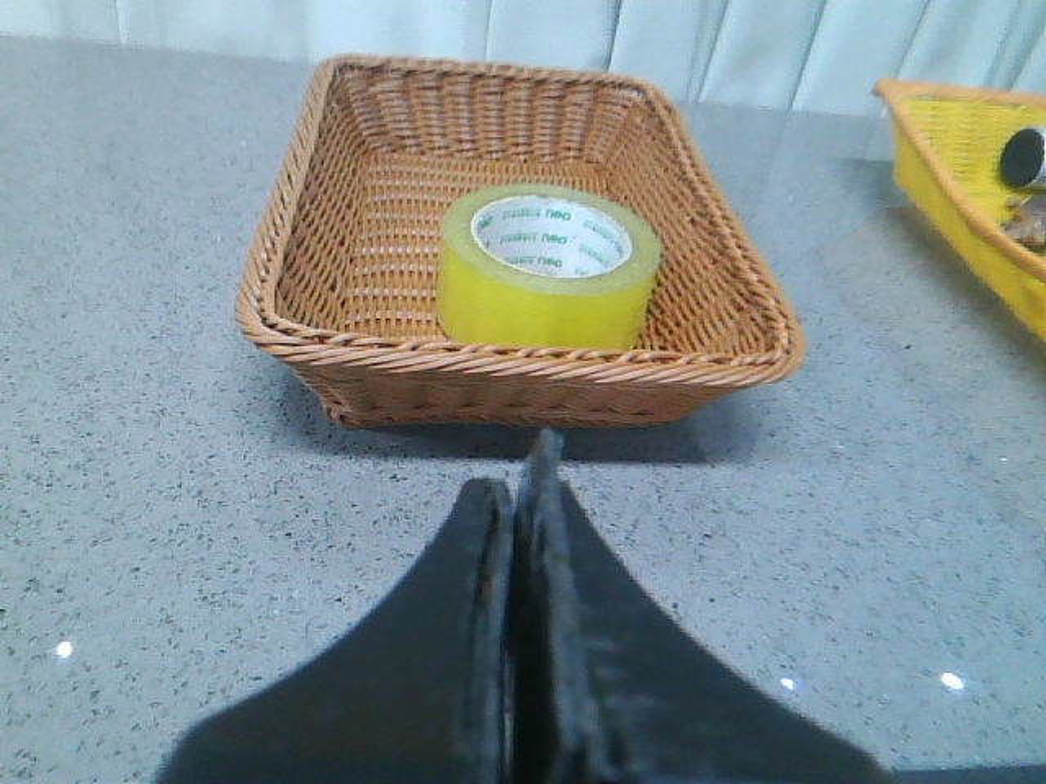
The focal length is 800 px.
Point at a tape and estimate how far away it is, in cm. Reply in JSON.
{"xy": [546, 286], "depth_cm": 36.0}
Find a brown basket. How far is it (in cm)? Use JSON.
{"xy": [397, 138], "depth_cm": 57.7}
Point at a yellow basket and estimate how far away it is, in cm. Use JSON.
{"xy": [953, 131], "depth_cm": 64.1}
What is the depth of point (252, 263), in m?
0.341
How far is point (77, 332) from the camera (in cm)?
39.6
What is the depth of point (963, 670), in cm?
30.4
